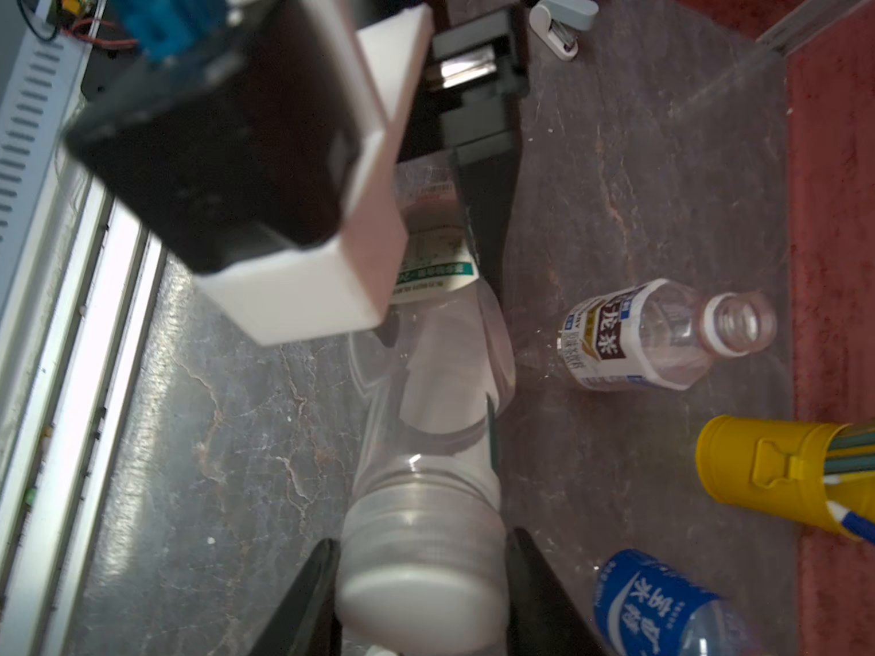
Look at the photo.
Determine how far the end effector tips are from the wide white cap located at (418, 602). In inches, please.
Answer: 0.7 in.
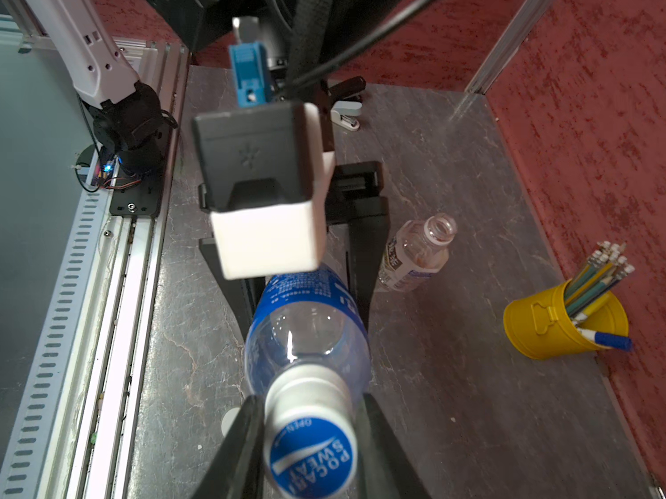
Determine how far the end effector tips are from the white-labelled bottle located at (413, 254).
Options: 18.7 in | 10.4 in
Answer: 10.4 in
